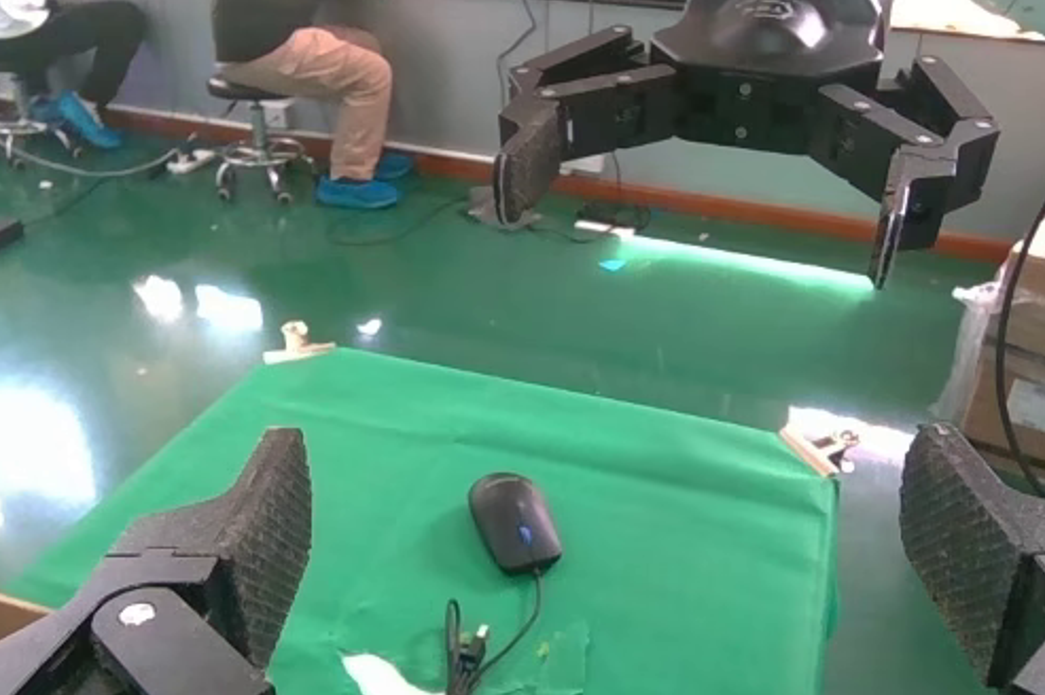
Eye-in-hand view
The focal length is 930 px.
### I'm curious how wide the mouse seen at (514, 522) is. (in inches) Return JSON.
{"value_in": 2.4}

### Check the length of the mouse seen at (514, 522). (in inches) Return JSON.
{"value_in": 3.5}

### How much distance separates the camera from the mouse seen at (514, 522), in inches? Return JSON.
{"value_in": 28.6}

